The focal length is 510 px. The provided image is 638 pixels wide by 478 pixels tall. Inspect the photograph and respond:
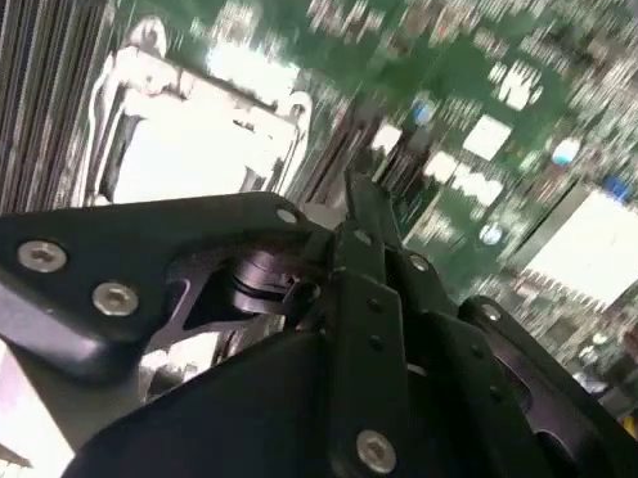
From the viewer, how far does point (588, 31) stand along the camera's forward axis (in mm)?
165

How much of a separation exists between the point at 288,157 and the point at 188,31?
5.5 cm

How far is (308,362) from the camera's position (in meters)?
0.083

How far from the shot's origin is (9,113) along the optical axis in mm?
187

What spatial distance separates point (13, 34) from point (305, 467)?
17.7 cm

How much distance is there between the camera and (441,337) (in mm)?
97

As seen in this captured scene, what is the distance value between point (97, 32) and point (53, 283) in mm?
133

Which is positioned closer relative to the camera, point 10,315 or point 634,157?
point 10,315

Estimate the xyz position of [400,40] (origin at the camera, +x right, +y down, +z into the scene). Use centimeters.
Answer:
(2.8, -6.7, 16.9)

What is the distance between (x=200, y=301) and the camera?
104mm

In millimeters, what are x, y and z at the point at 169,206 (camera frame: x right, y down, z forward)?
(-29, -6, 98)

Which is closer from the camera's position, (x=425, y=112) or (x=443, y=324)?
(x=443, y=324)

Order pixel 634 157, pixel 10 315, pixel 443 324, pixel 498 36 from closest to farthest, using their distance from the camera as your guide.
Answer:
pixel 10 315 < pixel 443 324 < pixel 498 36 < pixel 634 157

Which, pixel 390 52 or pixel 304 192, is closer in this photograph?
pixel 390 52

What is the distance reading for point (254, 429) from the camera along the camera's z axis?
67 millimetres

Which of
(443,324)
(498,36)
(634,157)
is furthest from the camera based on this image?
(634,157)

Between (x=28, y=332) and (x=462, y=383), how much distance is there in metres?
0.065

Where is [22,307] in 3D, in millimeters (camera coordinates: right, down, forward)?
(-38, 9, 66)

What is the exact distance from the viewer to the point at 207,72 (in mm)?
177

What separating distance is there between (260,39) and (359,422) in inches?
5.56

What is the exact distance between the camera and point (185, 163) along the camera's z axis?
190mm

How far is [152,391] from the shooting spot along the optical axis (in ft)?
0.878

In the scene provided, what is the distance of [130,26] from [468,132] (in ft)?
0.407
